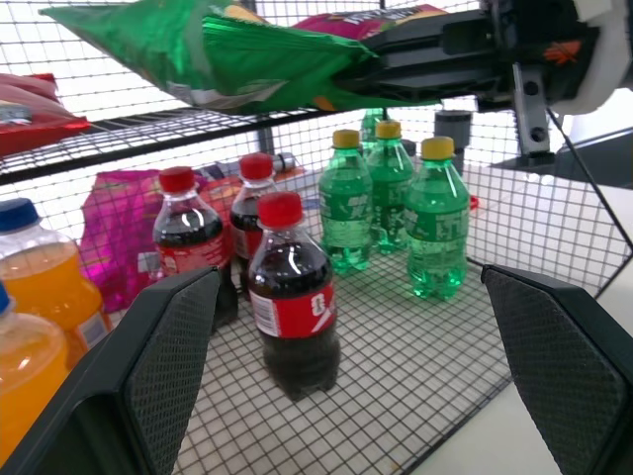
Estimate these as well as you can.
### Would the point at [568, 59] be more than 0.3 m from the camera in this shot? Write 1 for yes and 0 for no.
0

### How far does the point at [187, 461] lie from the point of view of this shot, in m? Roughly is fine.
0.26 m

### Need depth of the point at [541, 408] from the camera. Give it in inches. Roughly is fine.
3 in

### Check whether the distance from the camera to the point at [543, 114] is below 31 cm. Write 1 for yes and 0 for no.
1

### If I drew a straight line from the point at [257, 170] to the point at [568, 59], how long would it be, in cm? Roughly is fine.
24 cm

